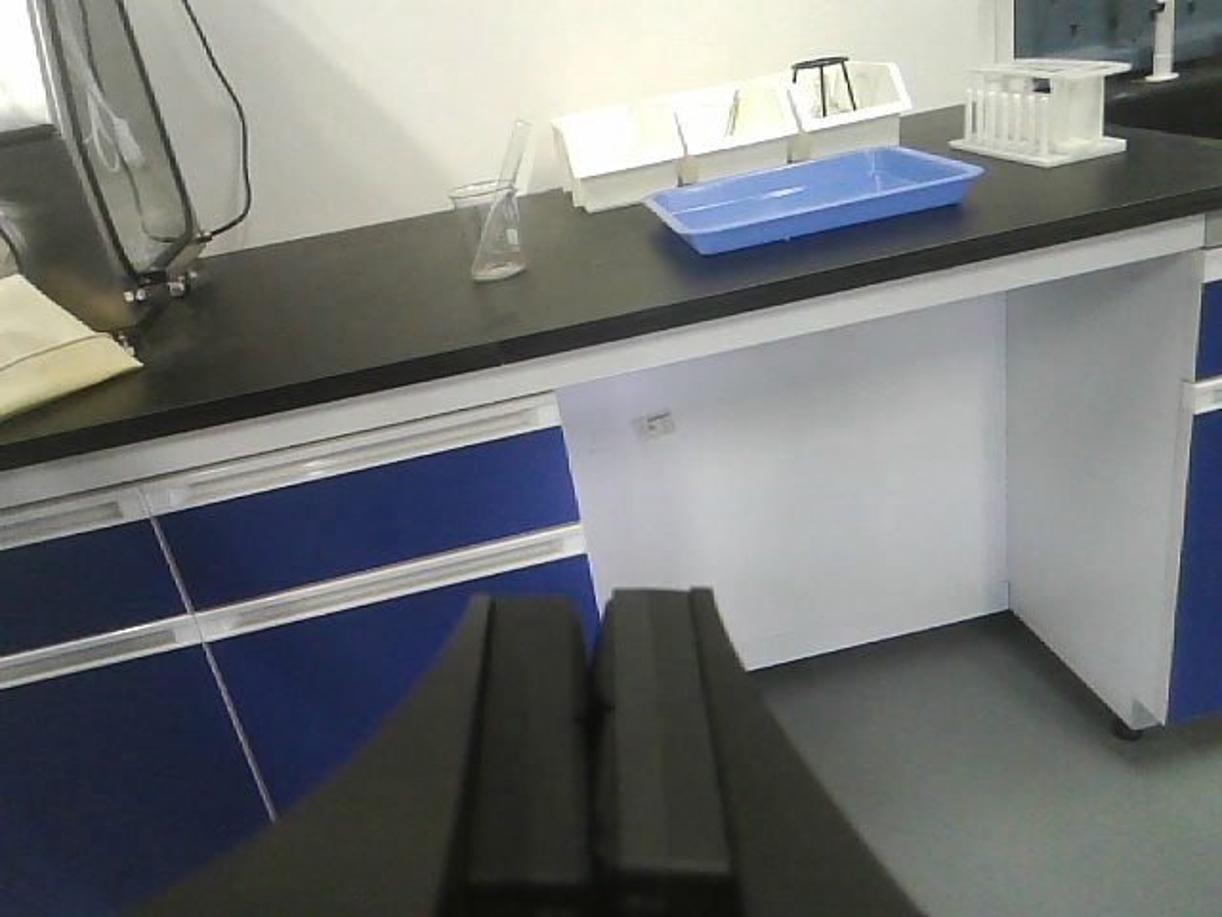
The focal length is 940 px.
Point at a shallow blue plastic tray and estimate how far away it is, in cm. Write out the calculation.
Pixel: (850, 201)
Opposite edges: (669, 226), (966, 164)
Size in pixels = √((966 - 669)² + (226 - 164)²) = 303 px
Real size ≈ 32.5 cm
Depth = focal length · real size / size in pixels = 940 · 32.5 / 303 = 100.8 cm
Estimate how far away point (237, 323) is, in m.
1.064
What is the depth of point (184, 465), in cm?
86.7
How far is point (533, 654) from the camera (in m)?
0.102
